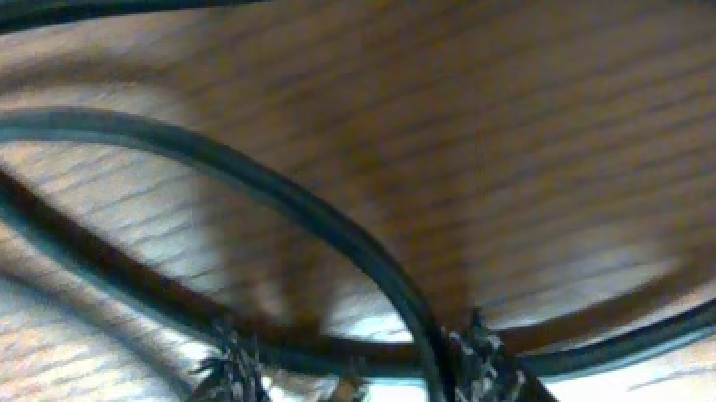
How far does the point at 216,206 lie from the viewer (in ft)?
0.33

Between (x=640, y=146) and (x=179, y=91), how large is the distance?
6.8cm

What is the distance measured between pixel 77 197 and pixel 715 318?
0.330 feet

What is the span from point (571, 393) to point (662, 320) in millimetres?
19

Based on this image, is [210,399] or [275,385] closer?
[210,399]

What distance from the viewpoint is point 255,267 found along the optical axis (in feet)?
0.34

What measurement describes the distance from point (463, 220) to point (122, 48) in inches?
2.26

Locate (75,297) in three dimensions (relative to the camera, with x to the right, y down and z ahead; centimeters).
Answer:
(-4.7, 1.6, 10.6)

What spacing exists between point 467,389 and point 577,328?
0.92 inches

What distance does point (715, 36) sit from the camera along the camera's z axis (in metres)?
0.09

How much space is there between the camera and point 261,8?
90mm

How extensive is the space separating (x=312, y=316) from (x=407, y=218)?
0.02 metres

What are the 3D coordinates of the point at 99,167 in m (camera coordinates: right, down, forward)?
(-0.041, -0.005, 0.099)

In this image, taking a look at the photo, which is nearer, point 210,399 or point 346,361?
point 210,399

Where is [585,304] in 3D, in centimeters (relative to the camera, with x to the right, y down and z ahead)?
(3.5, 1.6, 10.1)

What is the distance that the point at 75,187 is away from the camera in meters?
0.10

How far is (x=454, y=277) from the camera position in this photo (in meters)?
0.10

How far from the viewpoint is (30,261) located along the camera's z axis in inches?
4.10

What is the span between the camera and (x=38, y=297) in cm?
10.6

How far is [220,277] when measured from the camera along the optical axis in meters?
0.10
